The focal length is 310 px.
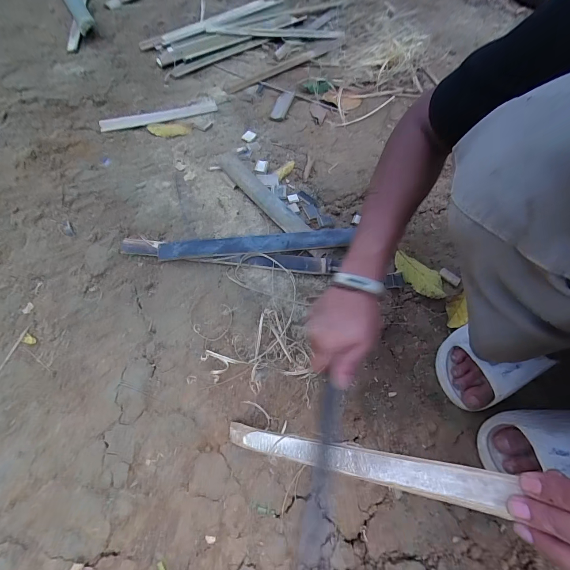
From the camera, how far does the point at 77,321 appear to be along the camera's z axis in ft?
1.74

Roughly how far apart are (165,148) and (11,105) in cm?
43.2

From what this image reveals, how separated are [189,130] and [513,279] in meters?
0.73

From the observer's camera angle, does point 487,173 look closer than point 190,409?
Yes

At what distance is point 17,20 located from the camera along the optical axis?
1040 mm

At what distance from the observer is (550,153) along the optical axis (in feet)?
0.56

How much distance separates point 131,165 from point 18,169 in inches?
9.16

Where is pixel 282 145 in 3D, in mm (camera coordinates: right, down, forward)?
(-6, -324, 720)

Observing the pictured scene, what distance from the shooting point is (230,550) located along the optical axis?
0.41m

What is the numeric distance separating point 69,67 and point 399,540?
1.29 meters

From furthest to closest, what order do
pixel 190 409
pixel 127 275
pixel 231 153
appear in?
pixel 231 153 > pixel 127 275 > pixel 190 409

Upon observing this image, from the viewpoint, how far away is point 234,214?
0.62 metres

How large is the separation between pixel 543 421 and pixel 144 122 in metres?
0.96

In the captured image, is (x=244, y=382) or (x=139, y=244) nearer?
(x=244, y=382)

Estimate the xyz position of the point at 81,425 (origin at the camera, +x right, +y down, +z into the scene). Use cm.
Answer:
(-30.3, 20.9, 46.0)

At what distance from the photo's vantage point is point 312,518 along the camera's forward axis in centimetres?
42.7

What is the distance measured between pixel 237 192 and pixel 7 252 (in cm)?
44.4

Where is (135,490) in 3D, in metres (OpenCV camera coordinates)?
(-0.209, 0.287, 0.432)

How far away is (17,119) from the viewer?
0.75 m

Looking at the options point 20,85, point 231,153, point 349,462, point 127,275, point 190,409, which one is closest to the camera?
point 349,462

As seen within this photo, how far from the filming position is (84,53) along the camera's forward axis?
3.001 ft

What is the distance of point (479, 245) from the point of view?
0.719 ft
